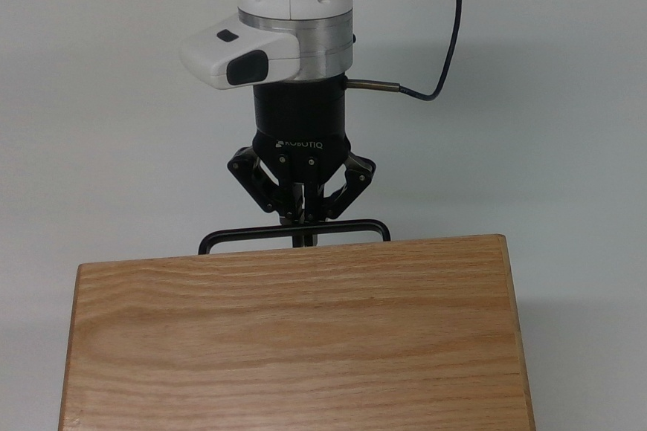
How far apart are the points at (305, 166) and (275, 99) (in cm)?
7.0
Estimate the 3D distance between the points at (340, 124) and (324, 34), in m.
0.085
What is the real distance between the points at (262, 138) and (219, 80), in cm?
10.4
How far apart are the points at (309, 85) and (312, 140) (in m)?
0.044
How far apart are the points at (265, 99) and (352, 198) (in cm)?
11.7
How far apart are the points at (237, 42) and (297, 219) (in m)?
0.187
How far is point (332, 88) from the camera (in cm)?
52.2
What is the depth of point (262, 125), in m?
0.538
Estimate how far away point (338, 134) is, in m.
0.550
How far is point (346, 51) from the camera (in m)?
0.514
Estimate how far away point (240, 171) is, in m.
0.579
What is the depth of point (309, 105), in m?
0.517
